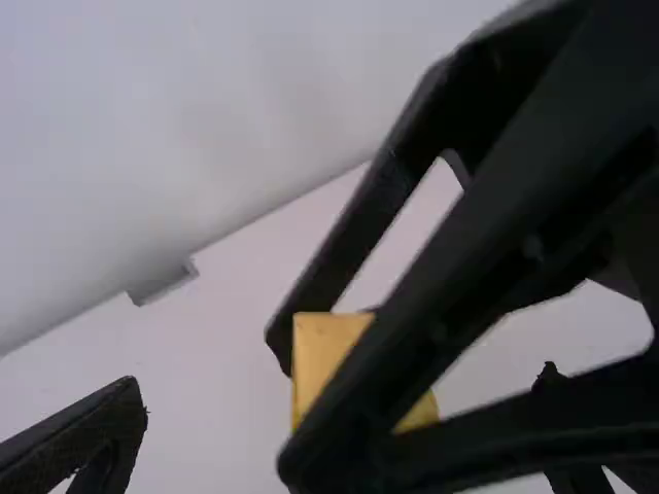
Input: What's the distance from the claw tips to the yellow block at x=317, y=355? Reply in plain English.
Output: Measured at the fingertips, my distance to the yellow block at x=317, y=355 is 2.2 cm.
